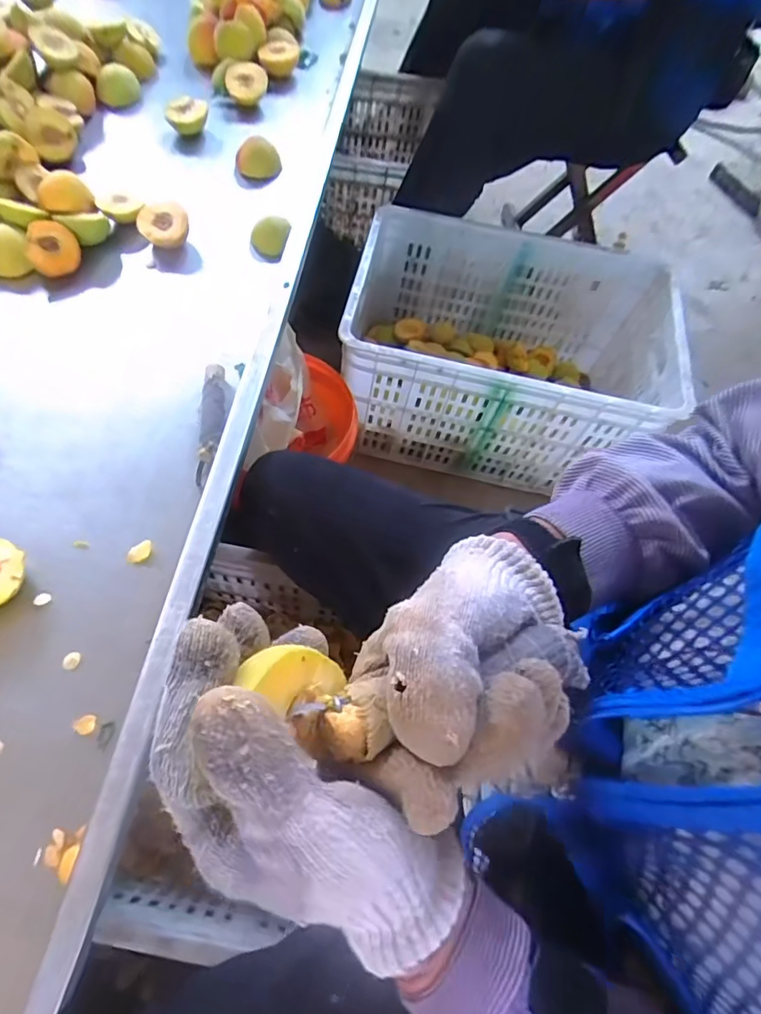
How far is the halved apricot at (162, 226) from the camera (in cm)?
62.6
